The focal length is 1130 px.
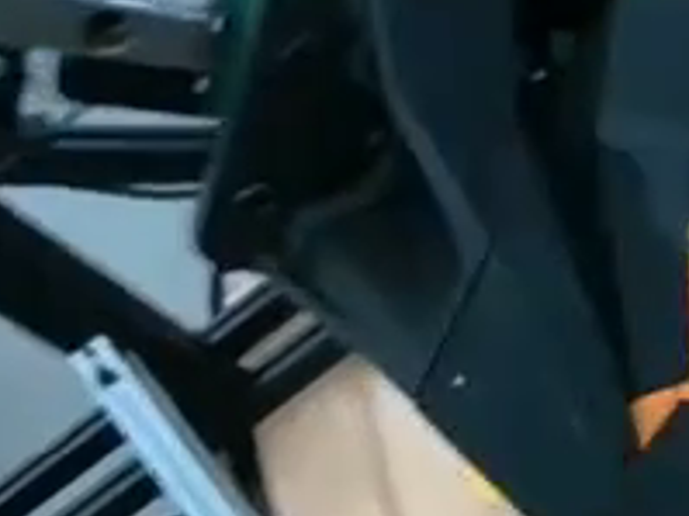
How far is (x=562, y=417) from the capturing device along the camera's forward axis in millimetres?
119

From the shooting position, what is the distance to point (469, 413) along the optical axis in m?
0.133

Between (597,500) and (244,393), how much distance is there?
53.7 centimetres

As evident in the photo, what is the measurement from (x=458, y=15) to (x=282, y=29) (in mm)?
22

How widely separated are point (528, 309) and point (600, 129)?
31mm

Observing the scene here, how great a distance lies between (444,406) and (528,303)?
2.1cm

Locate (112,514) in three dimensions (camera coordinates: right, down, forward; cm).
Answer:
(-12.2, 14.2, 67.1)

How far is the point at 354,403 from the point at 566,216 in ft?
1.556

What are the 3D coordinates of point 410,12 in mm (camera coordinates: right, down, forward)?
(8, -30, 137)

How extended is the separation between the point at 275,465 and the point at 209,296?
140mm

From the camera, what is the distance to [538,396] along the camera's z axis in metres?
0.122

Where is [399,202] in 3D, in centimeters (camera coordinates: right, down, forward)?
(0.8, -0.7, 15.3)

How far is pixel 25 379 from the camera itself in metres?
2.573

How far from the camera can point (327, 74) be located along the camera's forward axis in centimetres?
14.9

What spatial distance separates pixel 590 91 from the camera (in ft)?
0.479

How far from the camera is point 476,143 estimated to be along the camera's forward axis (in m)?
0.134

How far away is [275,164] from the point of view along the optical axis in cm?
15.9

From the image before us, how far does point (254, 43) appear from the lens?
0.477ft
